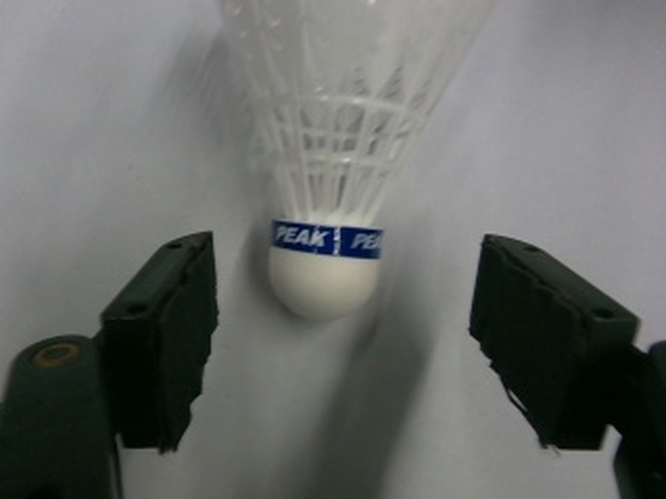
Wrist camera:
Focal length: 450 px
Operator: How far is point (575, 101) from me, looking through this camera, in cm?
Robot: approximately 14.6cm
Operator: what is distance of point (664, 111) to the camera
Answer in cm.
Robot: approximately 15.1cm
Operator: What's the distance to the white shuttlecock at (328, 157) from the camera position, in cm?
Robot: approximately 9.4cm
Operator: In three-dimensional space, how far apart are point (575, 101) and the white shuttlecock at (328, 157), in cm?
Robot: approximately 9.7cm
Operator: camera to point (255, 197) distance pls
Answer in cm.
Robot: approximately 12.3cm
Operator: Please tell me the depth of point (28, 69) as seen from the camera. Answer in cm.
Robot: approximately 11.9cm
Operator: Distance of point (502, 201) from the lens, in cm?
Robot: approximately 13.6cm
